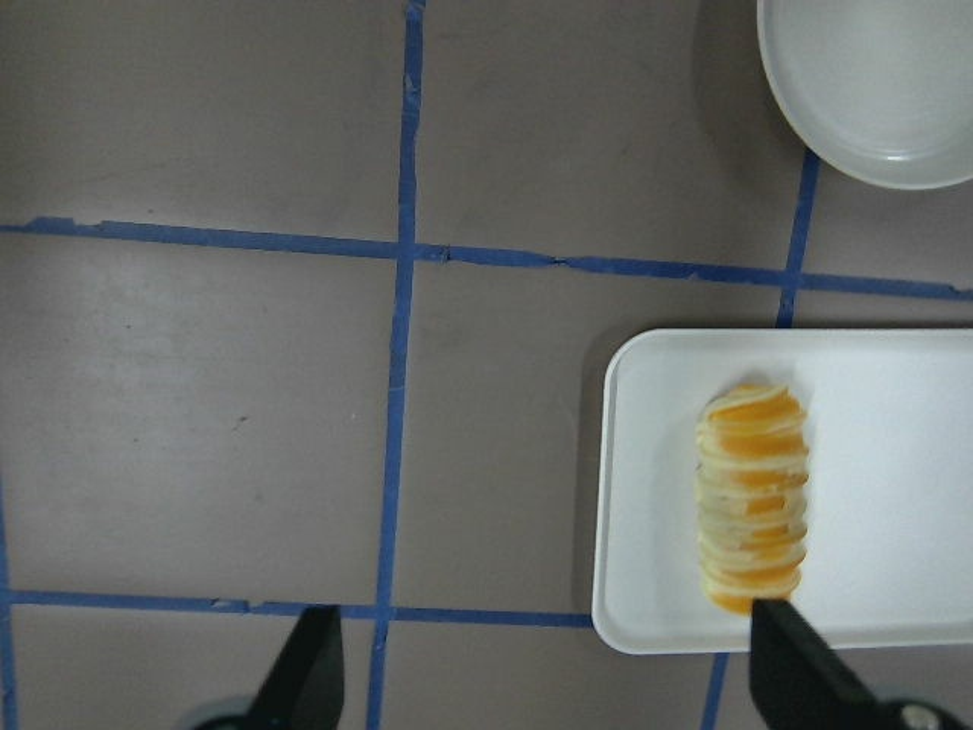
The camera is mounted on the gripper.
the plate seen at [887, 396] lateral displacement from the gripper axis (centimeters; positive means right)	24.2
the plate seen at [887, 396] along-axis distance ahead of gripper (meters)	0.295
